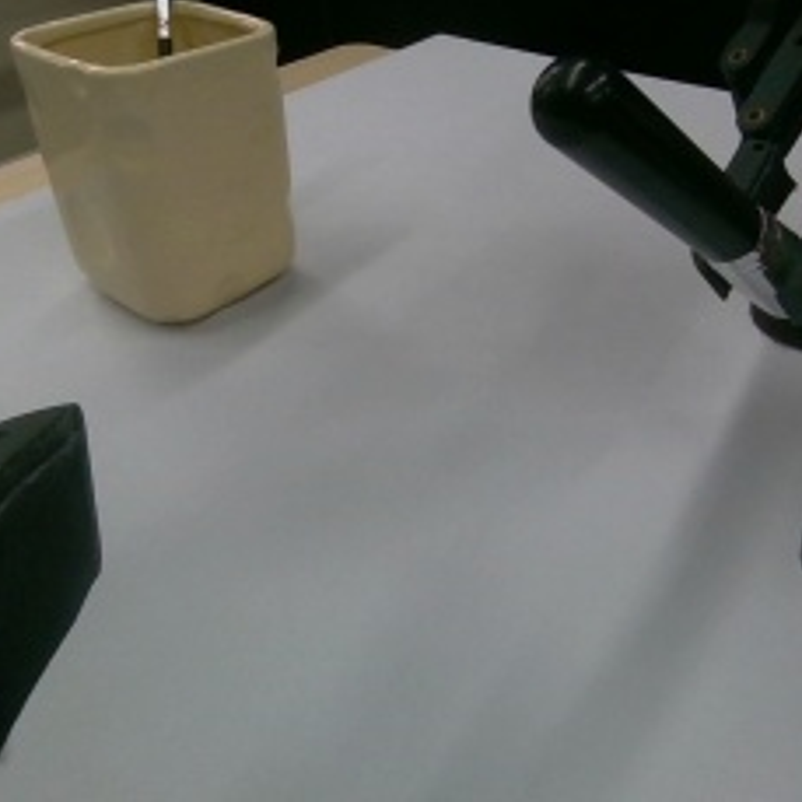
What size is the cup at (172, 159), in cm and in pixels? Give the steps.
Physical size ≈ 13.4 cm
Opposite edges: (134, 5), (210, 311)
Size in the image = √((210 − 134)² + (311 − 5)²) = 315 px
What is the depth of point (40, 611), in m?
0.079
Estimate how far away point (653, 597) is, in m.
0.218
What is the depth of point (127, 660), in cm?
20.5
